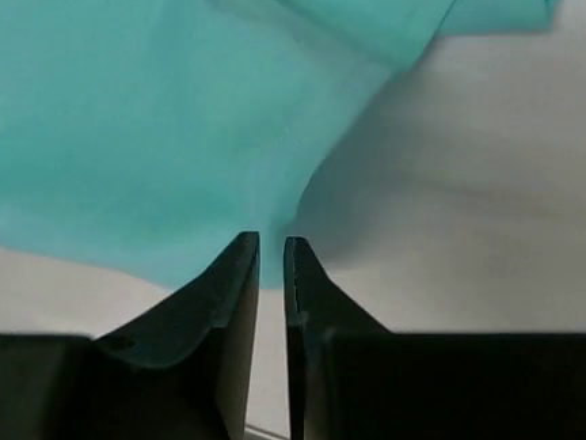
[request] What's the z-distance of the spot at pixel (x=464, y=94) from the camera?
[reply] It's roughly 22.9 centimeters from the lens.
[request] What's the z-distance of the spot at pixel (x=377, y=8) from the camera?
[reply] It's roughly 22.0 centimeters from the lens.
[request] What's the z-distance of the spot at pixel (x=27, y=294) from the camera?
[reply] It's roughly 42.6 centimeters from the lens.
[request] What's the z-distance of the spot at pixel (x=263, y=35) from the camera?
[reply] It's roughly 24.4 centimeters from the lens.
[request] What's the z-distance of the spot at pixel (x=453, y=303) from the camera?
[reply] It's roughly 28.4 centimeters from the lens.
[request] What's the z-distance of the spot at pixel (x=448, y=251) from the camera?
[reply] It's roughly 27.0 centimeters from the lens.
